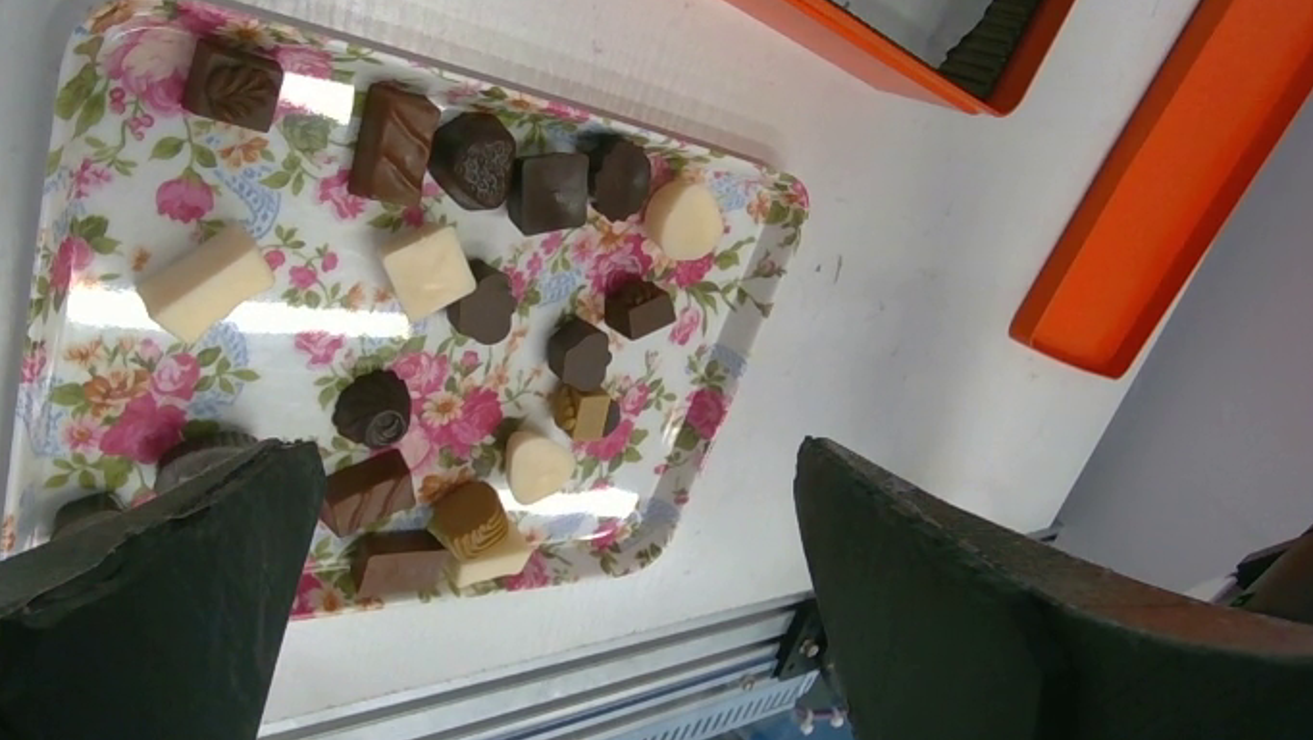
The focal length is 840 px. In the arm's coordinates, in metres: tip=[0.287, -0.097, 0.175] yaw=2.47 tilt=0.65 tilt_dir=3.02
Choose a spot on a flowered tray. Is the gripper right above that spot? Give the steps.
Flowered tray: pixel (164, 174)
Where the gripper would land: (284, 180)
Error right in the image: about -0.033 m
Error up in the image: about 0.008 m
Image right, in the arm's axes = (cos(yaw), sin(yaw)) = (cos(2.47), sin(2.47)) = (-0.783, 0.622)
Image up, in the arm's axes = (-sin(yaw), cos(yaw)) = (-0.622, -0.783)
Move = error right * image right + error up * image up = -0.033 * (-0.783, 0.622) + 0.008 * (-0.622, -0.783) = (0.021, -0.027) m
Target = tip + move = (0.287, -0.097) + (0.021, -0.027) = (0.308, -0.124) m
Distance to move = sqrt(0.021^2 + (-0.027)^2) = 0.034 m
Lined up (within 0.02 m)? 0.034 >= 0.02, so no
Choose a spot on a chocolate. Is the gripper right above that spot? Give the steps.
Chocolate: pixel (470, 164)
Where the gripper would land: (284, 180)
Error right in the image: about 0.057 m
Error up in the image: about -0.001 m
Image right, in the arm's axes = (cos(yaw), sin(yaw)) = (cos(2.47), sin(2.47)) = (-0.783, 0.622)
Image up, in the arm's axes = (-sin(yaw), cos(yaw)) = (-0.622, -0.783)
Move = error right * image right + error up * image up = 0.057 * (-0.783, 0.622) + (-0.001) * (-0.622, -0.783) = (-0.044, 0.036) m
Target = tip + move = (0.287, -0.097) + (-0.044, 0.036) = (0.243, -0.061) m
Distance to move = sqrt((-0.044)^2 + 0.036^2) = 0.057 m
Lined up (within 0.02 m)? 0.057 >= 0.02, so no
